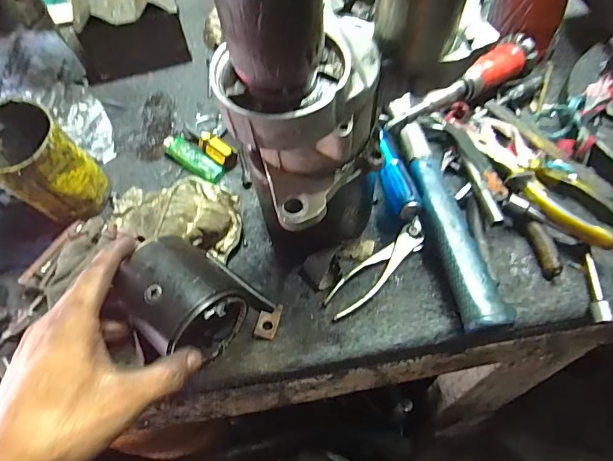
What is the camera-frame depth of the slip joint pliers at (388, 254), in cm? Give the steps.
Edges: (323, 305), (420, 223)
Physical size parallel to the image plane: about 11.9 cm
Size in pixels = sqrt((420 - 323)^2 + (305 - 223)^2) = 127 px
Focal length: about 420 px
Distance from the camera = focal length * physical size / size in pixels = 420 * 11.9 / 127 = 39.4 cm
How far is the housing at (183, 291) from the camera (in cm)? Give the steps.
Edges: (120, 263), (233, 338)
Physical size parallel to the image plane: about 11.2 cm
Size in pixels = sqrt((233 - 120)^2 + (338 - 263)^2) = 136 px
Distance from the camera = focal length * physical size / size in pixels = 420 * 11.2 / 136 = 34.6 cm
